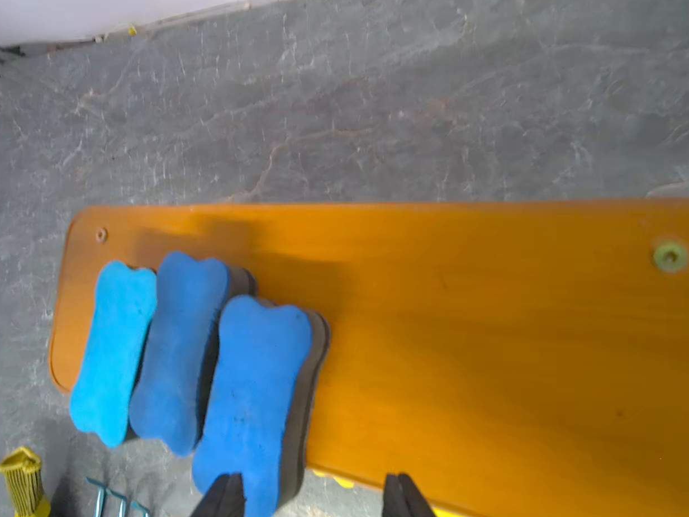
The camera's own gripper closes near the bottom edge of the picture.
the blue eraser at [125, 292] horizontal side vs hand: left
